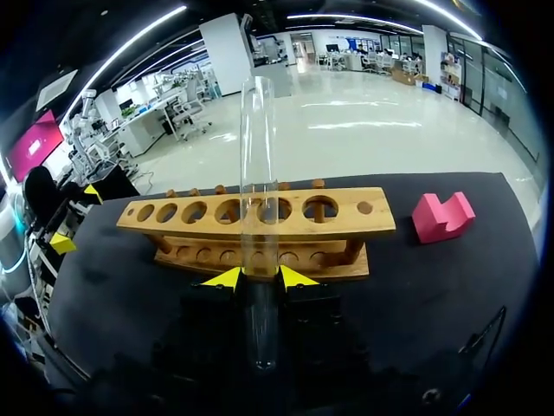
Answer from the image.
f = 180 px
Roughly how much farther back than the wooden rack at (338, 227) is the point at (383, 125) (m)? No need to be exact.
1.8
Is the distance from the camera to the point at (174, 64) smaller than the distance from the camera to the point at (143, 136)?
No.
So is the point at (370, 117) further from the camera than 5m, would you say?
No.
